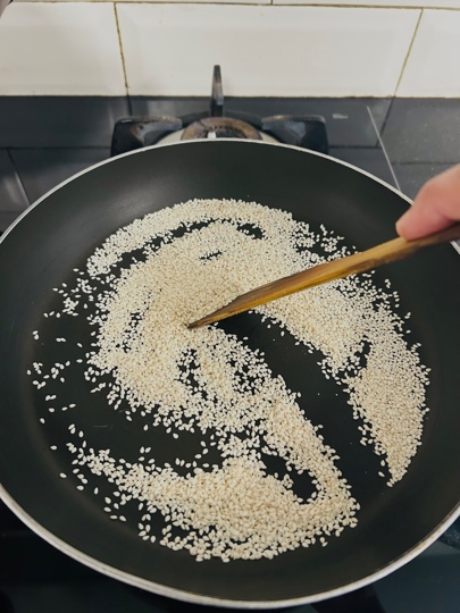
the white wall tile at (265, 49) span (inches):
10.3
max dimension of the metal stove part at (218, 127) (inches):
7.4
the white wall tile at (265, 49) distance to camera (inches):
31.8
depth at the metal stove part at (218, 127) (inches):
30.6
